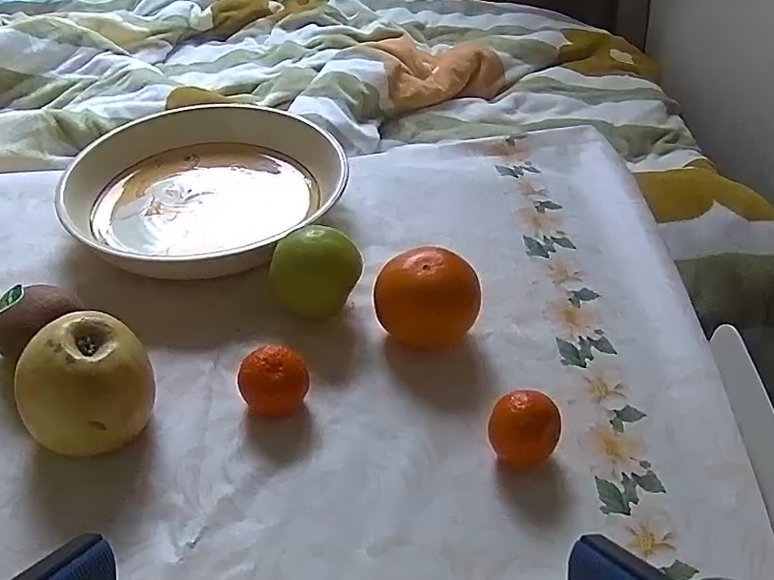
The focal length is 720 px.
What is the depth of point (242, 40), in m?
1.144
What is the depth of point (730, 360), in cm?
35.7
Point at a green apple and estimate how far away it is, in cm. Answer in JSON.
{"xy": [85, 386], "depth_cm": 31.2}
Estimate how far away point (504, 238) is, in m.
0.467
